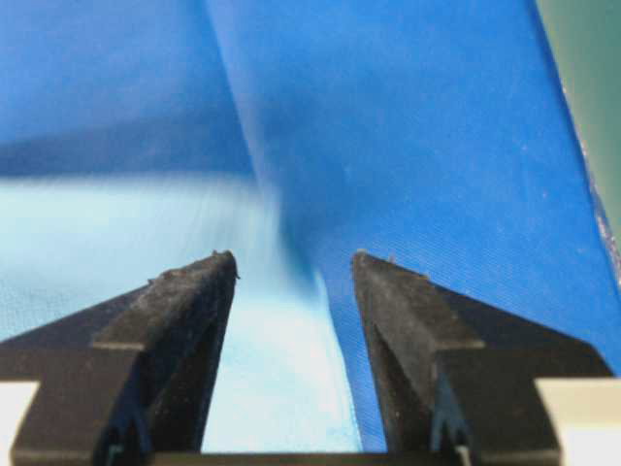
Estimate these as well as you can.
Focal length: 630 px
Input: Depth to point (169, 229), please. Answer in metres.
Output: About 0.256 metres.
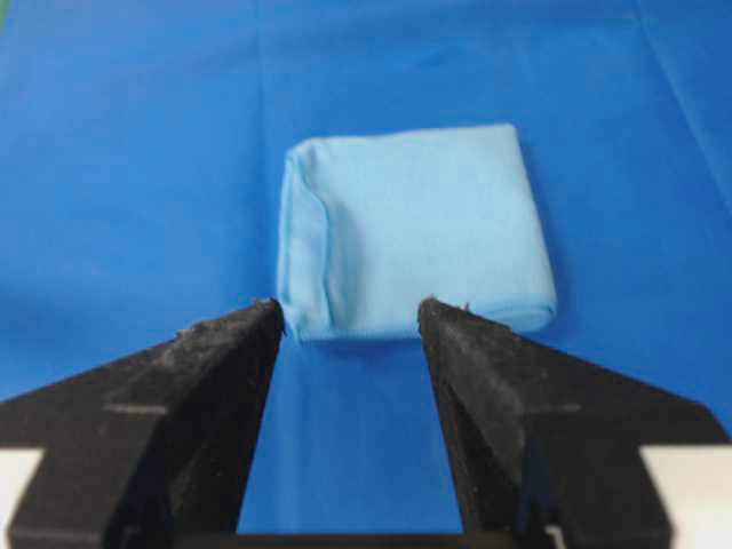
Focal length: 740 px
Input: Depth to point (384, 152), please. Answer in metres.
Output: About 0.458 metres.
